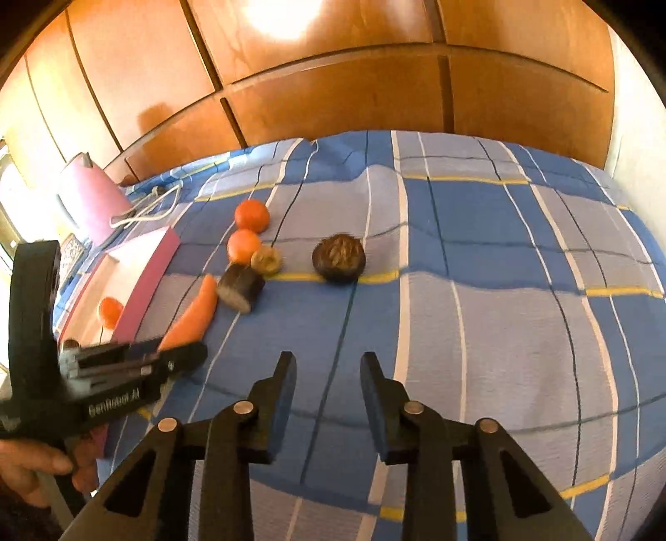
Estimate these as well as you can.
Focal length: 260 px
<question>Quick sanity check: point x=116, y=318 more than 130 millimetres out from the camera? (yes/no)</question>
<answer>yes</answer>
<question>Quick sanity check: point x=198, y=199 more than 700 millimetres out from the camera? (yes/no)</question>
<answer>no</answer>
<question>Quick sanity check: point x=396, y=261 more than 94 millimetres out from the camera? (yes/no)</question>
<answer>yes</answer>
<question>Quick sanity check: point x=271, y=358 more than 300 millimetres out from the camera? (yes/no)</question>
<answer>no</answer>
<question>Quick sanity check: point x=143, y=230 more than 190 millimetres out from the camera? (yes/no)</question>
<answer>yes</answer>
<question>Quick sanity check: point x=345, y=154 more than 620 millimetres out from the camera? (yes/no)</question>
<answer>no</answer>
